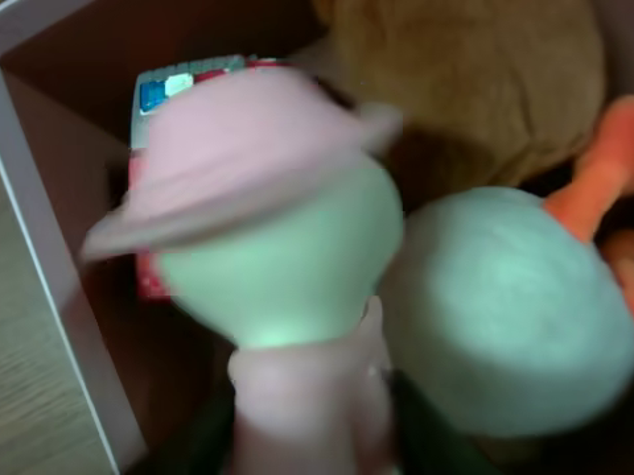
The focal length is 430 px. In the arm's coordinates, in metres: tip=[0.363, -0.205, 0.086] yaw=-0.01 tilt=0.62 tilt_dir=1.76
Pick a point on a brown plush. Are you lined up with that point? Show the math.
Brown plush: at (464, 79)
Going straight down, the gripper lands at: (315, 390)
Gap right in the image ≈ 0.037 m
Gap up in the image ≈ 0.080 m
Image right, in the arm's axes = (cos(yaw), sin(yaw)) = (cos(-0.01), sin(-0.01)) = (1.000, -0.010)
Image up, in the arm's axes = (-sin(yaw), cos(yaw)) = (0.010, 1.000)
Move = gap right × image right + gap up × image up = 0.037 × (1.000, -0.010) + 0.080 × (0.010, 1.000) = (0.038, 0.080) m
New position = tip + move = (0.363, -0.205) + (0.038, 0.080) = (0.401, -0.125) m
Distance to move = √(0.038² + 0.080²) = 0.089 m
Lined up (within 0.02 m)? 0.089 ≥ 0.02, so no
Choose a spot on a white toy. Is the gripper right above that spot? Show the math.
White toy: at (503, 310)
Going straight down, the gripper lands at: (315, 390)
Gap right in the image ≈ 0.045 m
Gap up in the image ≈ 0.017 m
Image right, in the arm's axes = (cos(yaw), sin(yaw)) = (cos(-0.01), sin(-0.01)) = (1.000, -0.010)
Image up, in the arm's axes = (-sin(yaw), cos(yaw)) = (0.010, 1.000)
Move = gap right × image right + gap up × image up = 0.045 × (1.000, -0.010) + 0.017 × (0.010, 1.000) = (0.045, 0.017) m
New position = tip + move = (0.363, -0.205) + (0.045, 0.017) = (0.408, -0.188) m
Distance to move = √(0.045² + 0.017²) = 0.048 m
Lined up (within 0.02 m)? 0.048 ≥ 0.02, so no
